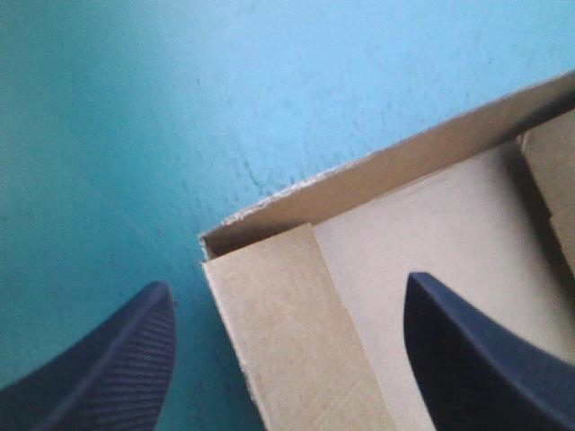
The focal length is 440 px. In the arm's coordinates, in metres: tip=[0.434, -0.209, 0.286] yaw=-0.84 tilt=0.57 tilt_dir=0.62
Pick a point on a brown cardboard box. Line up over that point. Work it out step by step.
Brown cardboard box: at (462, 199)
Spot straight below the gripper: (269, 294)
Gap right in the picture ~ 0.144 m
Gap up in the picture ~ 0.065 m
Picture right, in the arm's axes = (cos(yaw), sin(yaw)) = (cos(-0.84), sin(-0.84)) = (0.667, -0.745)
Picture up, in the arm's axes = (-sin(yaw), cos(yaw)) = (0.745, 0.667)
Move = gap right * picture right + gap up * picture up = 0.144 * (0.667, -0.745) + 0.065 * (0.745, 0.667) = (0.144, -0.064) m
Target = tip + move = (0.434, -0.209) + (0.144, -0.064) = (0.578, -0.273) m
Length of the move = sqrt(0.144**2 + (-0.064)**2) = 0.158 m
Lined up already (within 0.02 m)? 0.158 >= 0.02, so no
